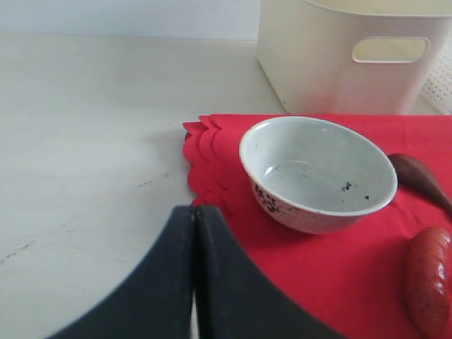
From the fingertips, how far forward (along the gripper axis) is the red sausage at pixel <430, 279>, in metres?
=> 0.114m
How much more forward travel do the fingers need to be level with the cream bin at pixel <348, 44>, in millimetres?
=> 293mm
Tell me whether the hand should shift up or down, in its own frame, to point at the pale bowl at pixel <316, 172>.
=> Down
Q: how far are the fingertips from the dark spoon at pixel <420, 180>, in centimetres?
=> 32.7cm
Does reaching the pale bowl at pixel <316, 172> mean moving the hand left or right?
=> Right
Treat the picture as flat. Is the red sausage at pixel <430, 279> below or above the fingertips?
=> Below
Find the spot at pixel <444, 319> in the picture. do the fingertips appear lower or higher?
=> Higher
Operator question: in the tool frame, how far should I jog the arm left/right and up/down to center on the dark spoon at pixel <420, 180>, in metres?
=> Right 0.209m, down 0.103m
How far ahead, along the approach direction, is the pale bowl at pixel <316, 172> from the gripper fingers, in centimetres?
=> 23.3cm
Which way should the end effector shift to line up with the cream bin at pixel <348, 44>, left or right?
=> Right
